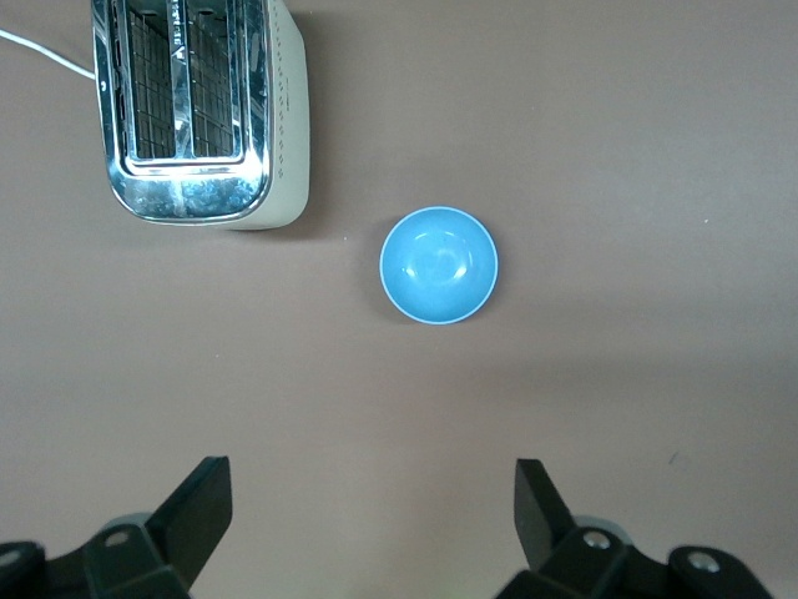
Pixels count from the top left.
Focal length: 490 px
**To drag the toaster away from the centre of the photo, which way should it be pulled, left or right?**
left

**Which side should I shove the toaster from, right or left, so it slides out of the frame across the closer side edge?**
right

